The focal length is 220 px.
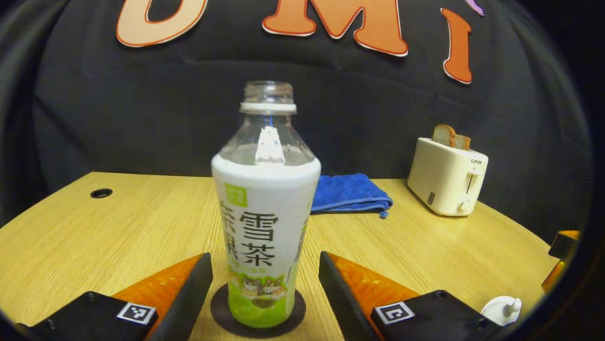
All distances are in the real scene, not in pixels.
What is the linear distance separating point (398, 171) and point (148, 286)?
62.5cm

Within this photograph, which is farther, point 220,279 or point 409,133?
point 409,133

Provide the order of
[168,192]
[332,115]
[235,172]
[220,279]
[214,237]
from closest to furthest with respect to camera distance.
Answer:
1. [235,172]
2. [220,279]
3. [214,237]
4. [168,192]
5. [332,115]

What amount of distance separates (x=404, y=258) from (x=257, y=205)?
0.27 meters

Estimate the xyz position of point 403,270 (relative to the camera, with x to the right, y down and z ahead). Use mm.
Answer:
(141, 147, 240)

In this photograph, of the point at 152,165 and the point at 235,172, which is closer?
the point at 235,172

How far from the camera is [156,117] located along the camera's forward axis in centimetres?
39.5

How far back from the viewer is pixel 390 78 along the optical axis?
46.4 centimetres

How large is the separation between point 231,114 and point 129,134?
0.874 feet

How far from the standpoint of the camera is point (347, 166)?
0.56 metres

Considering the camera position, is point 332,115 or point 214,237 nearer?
point 214,237

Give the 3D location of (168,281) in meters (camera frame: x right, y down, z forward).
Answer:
(-0.072, 0.073, 0.091)

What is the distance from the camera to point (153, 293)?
2.97 inches

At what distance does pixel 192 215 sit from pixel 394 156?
20.21 inches

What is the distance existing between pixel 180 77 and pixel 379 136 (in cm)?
49.8

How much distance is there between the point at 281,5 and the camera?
337 millimetres

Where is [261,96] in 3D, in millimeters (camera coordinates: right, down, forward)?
(-18, -40, 96)

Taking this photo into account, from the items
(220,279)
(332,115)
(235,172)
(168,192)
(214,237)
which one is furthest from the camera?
(332,115)

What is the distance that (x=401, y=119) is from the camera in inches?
20.19

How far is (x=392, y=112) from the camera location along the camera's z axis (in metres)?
0.51

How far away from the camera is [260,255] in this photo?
0.10m

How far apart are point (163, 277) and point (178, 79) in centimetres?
44.0

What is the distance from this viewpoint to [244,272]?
0.11m
